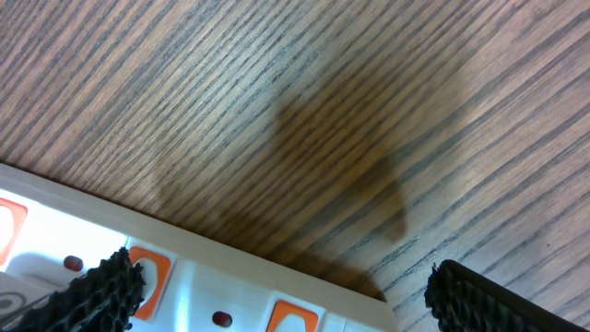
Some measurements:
Input: Roughly how far is pixel column 434, row 262 from pixel column 149, row 252 in the actual scene?
[1] 5 cm
[2] 10 cm
Output: [2]
Input: What's the range from the camera to pixel column 238, row 25?
[1] 10 cm
[2] 20 cm
[3] 5 cm
Output: [1]
Input: Compute the depth of pixel column 18, row 253 in camera coordinates.
[1] 6 cm
[2] 10 cm
Output: [2]
